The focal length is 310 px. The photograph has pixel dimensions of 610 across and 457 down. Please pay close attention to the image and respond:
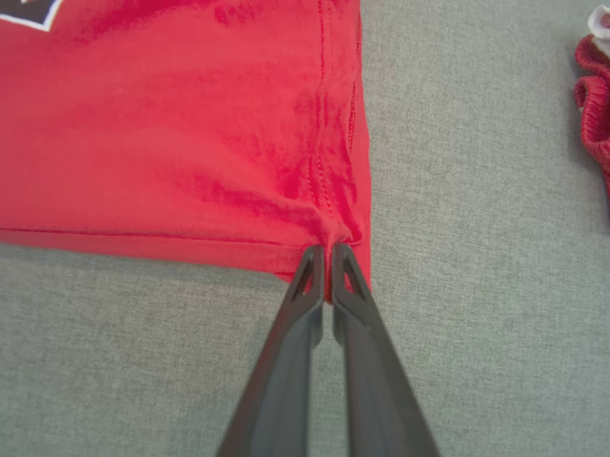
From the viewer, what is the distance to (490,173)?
0.578ft

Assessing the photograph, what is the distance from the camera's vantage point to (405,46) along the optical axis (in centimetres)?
18.7

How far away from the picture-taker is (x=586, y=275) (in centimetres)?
17.3

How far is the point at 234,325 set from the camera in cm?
14.5

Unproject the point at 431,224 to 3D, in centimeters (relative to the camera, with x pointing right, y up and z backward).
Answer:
(6.8, 0.2, -16.5)

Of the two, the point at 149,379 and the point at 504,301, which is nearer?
the point at 149,379

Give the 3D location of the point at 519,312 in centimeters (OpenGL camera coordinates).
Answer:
(11.6, -4.6, -16.4)

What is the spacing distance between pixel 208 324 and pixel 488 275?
14.6 centimetres

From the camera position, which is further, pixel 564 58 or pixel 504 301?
pixel 564 58

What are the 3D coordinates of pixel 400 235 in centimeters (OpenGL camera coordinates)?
(5.0, -0.4, -16.2)

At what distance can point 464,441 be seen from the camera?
0.149m

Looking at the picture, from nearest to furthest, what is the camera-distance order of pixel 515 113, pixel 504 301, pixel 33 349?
pixel 33 349 → pixel 504 301 → pixel 515 113

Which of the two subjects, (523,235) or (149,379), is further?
(523,235)

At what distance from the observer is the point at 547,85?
19.9cm

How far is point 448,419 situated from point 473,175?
0.426 ft

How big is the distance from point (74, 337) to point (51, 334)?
10mm

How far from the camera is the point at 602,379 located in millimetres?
164

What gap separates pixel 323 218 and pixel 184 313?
77 millimetres

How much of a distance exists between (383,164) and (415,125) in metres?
0.033

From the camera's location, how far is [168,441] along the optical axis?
0.453 feet

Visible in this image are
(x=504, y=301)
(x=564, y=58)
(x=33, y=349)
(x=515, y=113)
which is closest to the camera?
(x=33, y=349)

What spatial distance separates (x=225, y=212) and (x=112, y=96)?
77 millimetres

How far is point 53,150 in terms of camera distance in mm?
140
